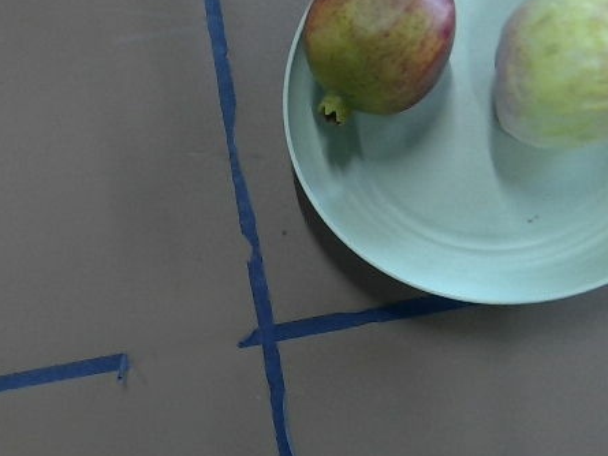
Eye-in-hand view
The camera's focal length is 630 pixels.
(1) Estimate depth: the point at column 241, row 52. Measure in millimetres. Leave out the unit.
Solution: 398
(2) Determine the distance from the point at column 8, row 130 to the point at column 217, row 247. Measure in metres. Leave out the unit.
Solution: 0.169
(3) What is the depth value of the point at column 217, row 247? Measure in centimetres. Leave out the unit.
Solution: 38.2
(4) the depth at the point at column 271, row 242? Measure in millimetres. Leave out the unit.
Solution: 378
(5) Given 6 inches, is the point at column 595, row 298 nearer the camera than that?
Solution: no
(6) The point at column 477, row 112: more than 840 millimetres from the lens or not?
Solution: no
